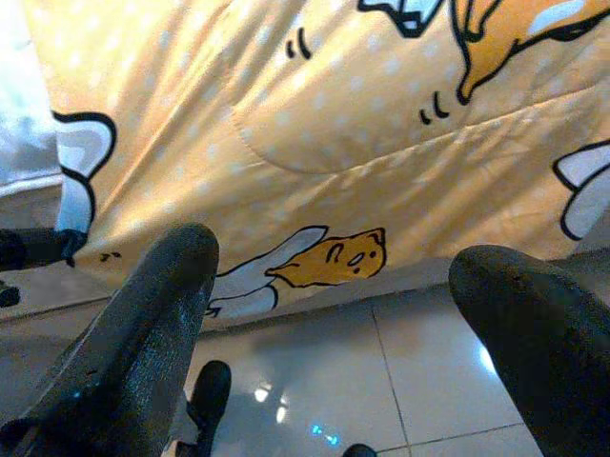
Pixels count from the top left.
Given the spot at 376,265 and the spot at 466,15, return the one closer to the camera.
spot at 466,15

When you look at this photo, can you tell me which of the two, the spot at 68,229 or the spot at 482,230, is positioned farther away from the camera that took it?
spot at 482,230

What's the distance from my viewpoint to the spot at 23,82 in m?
0.299

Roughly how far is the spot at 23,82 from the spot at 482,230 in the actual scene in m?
0.448

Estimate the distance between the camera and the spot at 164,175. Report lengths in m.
0.293

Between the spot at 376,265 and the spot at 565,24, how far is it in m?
0.288

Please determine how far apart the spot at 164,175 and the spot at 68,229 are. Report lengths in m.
0.094

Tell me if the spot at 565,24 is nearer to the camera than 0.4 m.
yes

